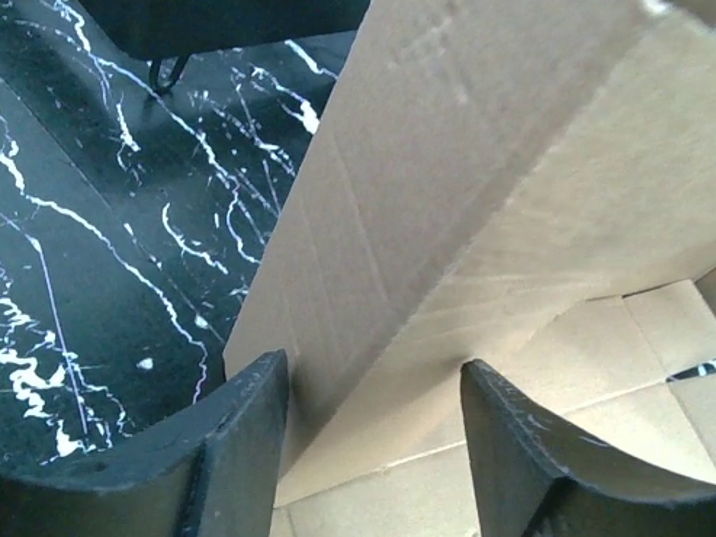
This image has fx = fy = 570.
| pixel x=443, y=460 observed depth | 23.1 centimeters |
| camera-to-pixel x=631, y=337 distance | 32.0 centimeters |
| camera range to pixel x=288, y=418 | 15.5 centimeters |
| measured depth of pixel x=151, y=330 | 21.2 centimeters |
